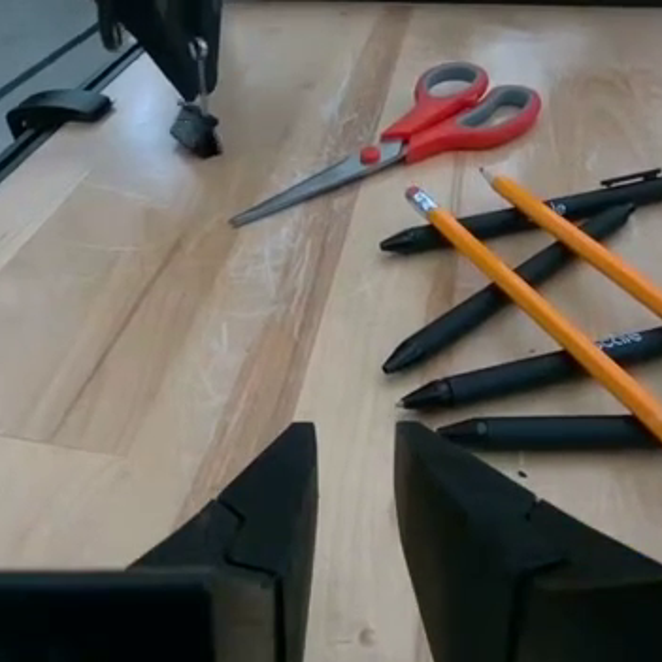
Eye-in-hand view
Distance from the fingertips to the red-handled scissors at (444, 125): 9.8 inches.
